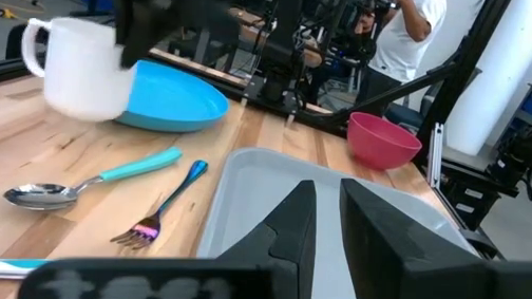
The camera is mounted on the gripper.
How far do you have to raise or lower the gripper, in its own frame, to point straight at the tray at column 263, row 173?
164 millimeters down

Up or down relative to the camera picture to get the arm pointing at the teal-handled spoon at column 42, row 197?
down

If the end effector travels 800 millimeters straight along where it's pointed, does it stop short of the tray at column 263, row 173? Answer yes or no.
No

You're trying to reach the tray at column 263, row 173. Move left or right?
left

